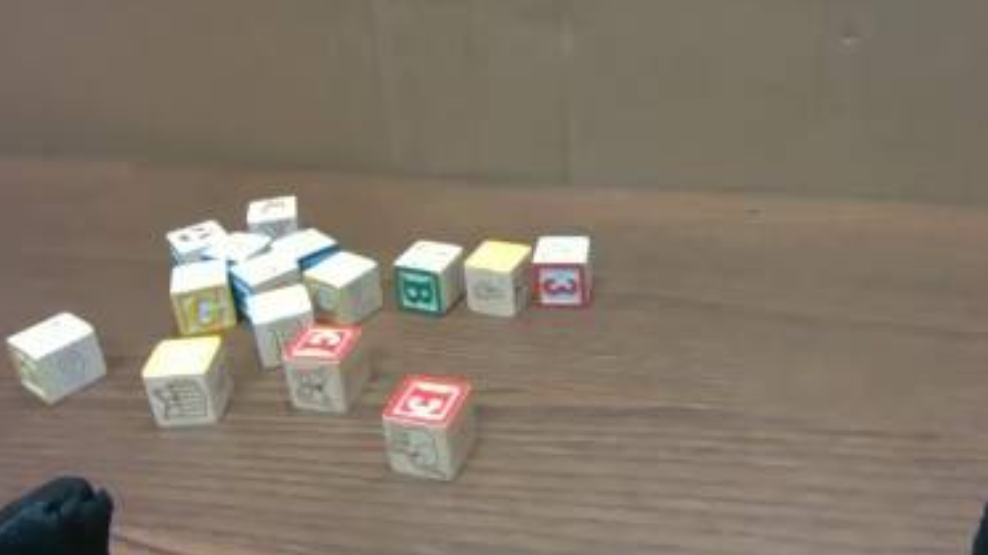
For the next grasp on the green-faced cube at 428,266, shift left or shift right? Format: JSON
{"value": "left"}
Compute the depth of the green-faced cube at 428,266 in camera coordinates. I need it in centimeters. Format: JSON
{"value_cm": 48.7}
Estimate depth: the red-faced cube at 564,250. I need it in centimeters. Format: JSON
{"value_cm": 49.1}
